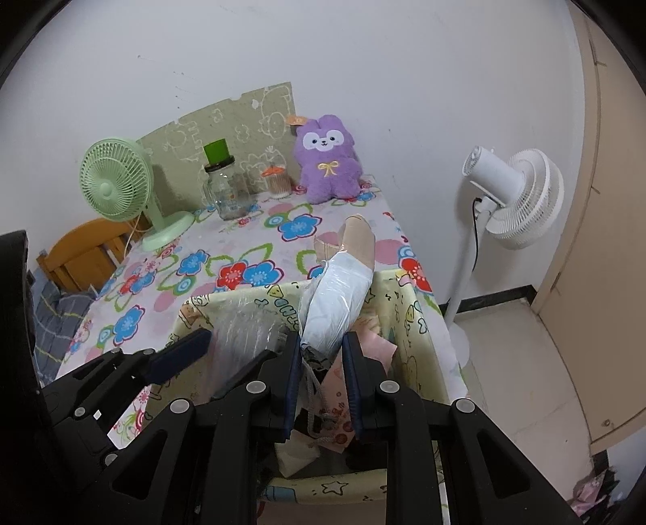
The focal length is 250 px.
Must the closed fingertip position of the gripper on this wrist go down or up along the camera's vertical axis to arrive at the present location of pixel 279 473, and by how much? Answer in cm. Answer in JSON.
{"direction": "down", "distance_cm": 9.8}

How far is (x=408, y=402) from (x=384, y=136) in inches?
25.30

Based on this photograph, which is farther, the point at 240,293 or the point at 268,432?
the point at 240,293

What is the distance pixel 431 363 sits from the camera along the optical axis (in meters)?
0.128

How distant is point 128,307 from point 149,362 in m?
0.384

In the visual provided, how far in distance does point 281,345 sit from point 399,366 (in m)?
0.099

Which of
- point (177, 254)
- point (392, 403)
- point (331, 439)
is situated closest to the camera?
point (392, 403)

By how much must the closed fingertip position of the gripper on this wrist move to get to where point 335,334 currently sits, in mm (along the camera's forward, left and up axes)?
(-16, -5, 10)

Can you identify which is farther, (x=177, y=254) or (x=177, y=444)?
(x=177, y=254)

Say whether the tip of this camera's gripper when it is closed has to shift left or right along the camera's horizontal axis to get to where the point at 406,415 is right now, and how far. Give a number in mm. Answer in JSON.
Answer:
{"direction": "right", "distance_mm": 24}

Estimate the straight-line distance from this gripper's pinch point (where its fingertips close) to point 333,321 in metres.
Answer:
0.022

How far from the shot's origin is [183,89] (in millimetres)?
429

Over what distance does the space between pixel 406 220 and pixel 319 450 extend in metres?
0.695

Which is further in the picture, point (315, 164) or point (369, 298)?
point (315, 164)

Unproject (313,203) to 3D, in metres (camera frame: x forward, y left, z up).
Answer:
(0.516, 0.015, 0.157)

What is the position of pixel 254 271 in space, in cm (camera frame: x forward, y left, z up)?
(37.8, 10.3, 0.7)

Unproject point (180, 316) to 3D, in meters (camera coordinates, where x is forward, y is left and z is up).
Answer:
(0.187, 0.121, -0.034)

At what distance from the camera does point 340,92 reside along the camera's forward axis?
478mm

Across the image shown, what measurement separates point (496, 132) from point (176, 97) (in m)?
0.899

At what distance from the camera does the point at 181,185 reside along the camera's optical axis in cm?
61.1

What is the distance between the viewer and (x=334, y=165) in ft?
1.576

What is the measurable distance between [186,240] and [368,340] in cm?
50.8

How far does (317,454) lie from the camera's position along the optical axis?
142 millimetres

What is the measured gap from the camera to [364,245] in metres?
0.151

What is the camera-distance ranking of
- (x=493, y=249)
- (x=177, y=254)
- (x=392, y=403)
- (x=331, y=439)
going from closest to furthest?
(x=392, y=403)
(x=331, y=439)
(x=177, y=254)
(x=493, y=249)

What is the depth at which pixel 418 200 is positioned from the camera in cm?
67.4

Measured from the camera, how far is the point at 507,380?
755mm
